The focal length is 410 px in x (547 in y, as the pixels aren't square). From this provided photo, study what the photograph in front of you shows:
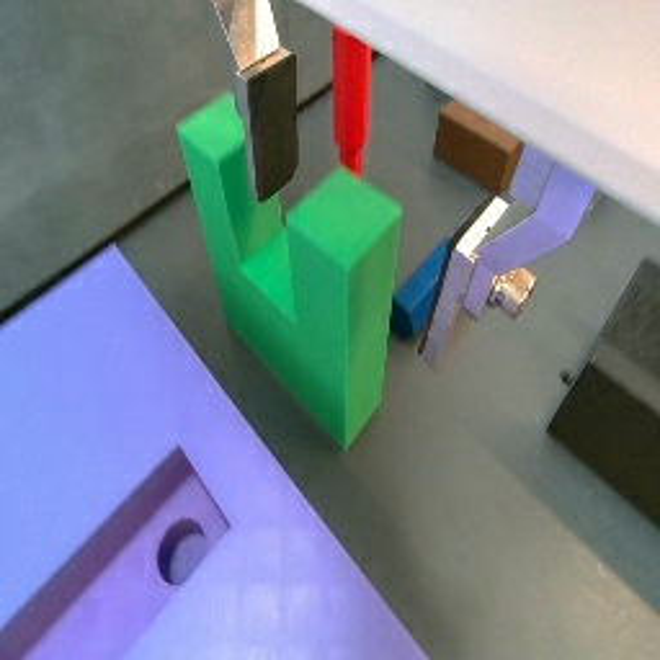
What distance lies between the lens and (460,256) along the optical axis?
0.11 m

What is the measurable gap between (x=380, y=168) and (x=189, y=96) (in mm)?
154

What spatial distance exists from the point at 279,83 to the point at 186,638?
14.6cm

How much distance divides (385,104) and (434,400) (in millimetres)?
235

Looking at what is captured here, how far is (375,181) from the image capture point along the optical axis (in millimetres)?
313

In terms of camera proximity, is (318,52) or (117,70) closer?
(117,70)

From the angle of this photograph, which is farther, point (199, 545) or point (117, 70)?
point (117, 70)

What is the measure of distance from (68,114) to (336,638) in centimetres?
29.0

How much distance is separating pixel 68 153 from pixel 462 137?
277 mm

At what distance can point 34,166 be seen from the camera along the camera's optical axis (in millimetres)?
259

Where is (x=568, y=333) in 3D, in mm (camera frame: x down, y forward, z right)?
(0, 237, 146)

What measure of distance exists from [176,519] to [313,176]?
223mm

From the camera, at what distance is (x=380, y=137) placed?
0.34 meters

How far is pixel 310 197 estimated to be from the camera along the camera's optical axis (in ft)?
0.48

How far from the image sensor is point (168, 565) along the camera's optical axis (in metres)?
0.16

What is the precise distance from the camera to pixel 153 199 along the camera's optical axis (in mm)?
298

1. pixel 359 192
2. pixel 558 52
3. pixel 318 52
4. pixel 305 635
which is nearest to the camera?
pixel 558 52

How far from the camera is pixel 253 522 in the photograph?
0.455 ft

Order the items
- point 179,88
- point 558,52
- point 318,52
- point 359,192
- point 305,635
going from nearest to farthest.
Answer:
1. point 558,52
2. point 305,635
3. point 359,192
4. point 179,88
5. point 318,52

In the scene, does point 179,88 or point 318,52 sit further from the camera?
point 318,52

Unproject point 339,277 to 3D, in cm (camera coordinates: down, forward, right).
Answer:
(-1.4, 13.6, 0.6)

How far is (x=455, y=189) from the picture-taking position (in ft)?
1.00

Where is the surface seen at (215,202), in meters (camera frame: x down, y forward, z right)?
(-0.044, 0.182, -0.048)
